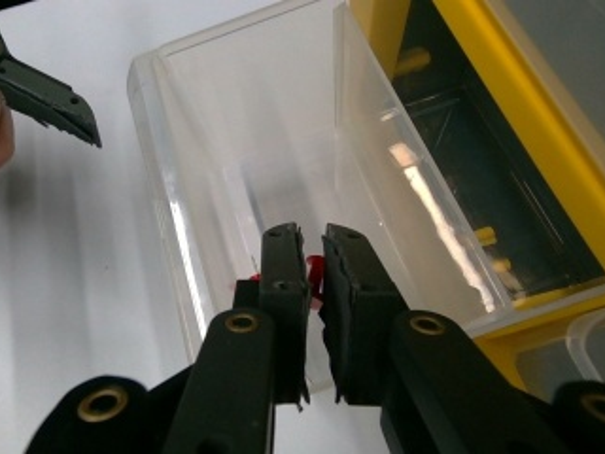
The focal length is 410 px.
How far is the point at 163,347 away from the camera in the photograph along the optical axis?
20.5 centimetres

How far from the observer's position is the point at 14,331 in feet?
0.697

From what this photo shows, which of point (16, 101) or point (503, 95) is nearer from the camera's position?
point (503, 95)

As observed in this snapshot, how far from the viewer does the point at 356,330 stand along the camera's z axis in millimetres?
75

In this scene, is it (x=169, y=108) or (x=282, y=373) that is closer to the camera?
(x=282, y=373)

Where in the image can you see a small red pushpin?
(312, 267)

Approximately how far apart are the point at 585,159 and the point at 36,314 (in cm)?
24.9

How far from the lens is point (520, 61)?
0.104 m

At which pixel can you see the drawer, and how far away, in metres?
(246, 140), 0.214 metres

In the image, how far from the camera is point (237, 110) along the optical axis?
18.0 cm

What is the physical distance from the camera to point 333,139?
0.234 metres

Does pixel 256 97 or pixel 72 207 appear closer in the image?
pixel 256 97

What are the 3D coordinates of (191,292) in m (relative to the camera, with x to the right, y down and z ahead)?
(-0.030, 0.017, 0.107)

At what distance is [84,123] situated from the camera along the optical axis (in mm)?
157

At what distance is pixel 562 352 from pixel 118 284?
20.2cm

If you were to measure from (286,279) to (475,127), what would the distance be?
0.555 ft

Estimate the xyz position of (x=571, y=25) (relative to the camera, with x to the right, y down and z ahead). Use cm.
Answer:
(5.6, -4.2, 9.0)

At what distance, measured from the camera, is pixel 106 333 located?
0.209 meters

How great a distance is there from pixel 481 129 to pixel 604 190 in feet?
0.418
